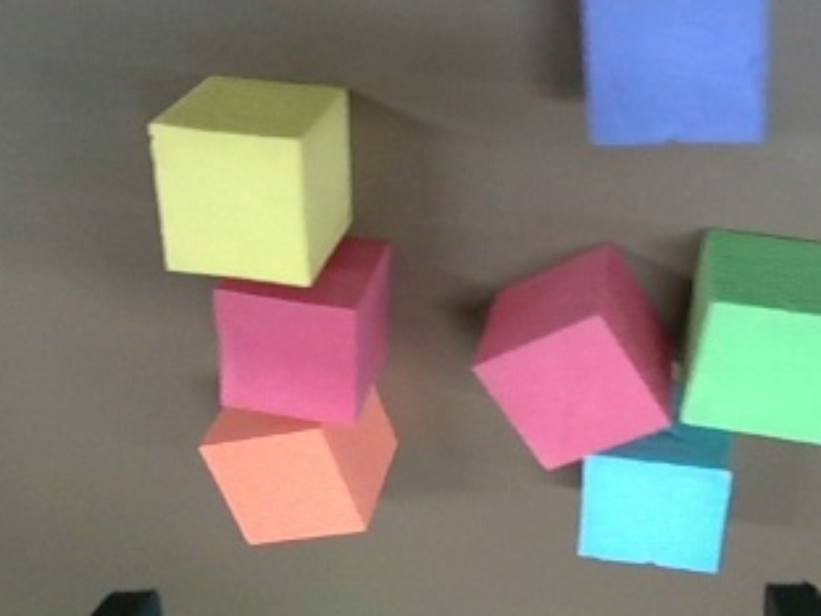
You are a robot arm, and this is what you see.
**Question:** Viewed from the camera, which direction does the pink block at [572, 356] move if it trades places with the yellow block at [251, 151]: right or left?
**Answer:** Left

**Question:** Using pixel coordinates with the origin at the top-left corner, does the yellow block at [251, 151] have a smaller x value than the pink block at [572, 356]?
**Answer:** Yes

